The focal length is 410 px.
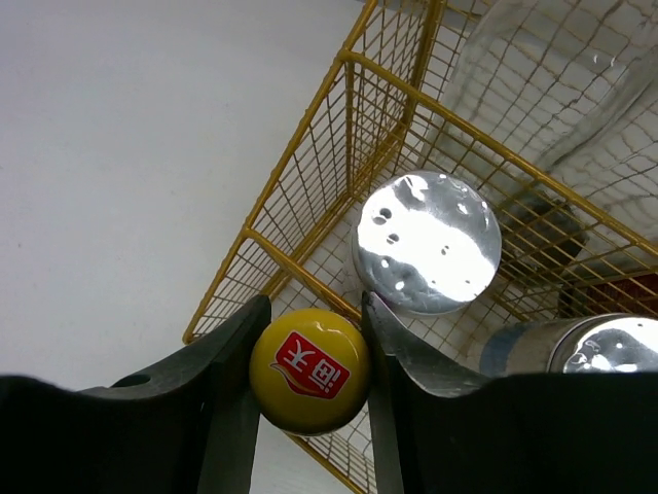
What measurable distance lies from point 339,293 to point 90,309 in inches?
8.46

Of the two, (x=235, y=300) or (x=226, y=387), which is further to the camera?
(x=235, y=300)

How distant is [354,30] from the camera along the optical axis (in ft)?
0.490

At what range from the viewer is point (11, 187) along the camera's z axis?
1.222ft

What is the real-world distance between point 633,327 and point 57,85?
0.485 metres

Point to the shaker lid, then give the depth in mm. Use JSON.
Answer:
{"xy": [426, 241], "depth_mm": 152}

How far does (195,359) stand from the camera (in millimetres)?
86

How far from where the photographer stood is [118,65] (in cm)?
39.0

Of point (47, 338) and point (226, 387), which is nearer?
point (226, 387)

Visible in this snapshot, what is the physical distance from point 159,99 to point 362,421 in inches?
13.34

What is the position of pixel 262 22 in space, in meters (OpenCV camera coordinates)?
(-0.066, -0.220, 0.389)

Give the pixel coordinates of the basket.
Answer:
(308, 175)

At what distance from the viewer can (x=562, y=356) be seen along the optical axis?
0.146 m

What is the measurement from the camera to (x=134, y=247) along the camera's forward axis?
355mm

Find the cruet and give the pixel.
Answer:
(555,93)

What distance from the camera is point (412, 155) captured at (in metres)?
0.354

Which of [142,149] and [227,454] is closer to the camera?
[227,454]

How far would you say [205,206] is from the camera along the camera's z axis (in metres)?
0.358

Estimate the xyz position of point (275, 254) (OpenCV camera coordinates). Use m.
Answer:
(-0.025, 0.002, 0.185)

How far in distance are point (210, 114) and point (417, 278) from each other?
299 millimetres

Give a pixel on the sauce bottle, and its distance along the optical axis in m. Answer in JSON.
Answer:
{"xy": [311, 369], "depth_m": 0.100}
